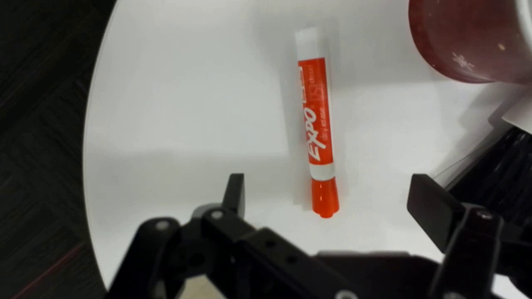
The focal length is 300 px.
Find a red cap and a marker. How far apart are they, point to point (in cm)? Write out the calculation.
Red cap: at (325, 197), depth ≈ 20.9 cm
Marker: at (317, 120), depth ≈ 19.3 cm
Offset across the image ≈ 5.2 cm
Depth offset = 20.9 − 19.3 = 1.6 cm
Total distance = √(offset across the image² + depth offset²) = √(5.2² + 1.6²) = 5.4 cm
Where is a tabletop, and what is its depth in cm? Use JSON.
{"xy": [187, 104], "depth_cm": 19.9}
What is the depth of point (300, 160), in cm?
21.2
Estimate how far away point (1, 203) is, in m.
1.05
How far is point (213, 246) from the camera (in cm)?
11.2
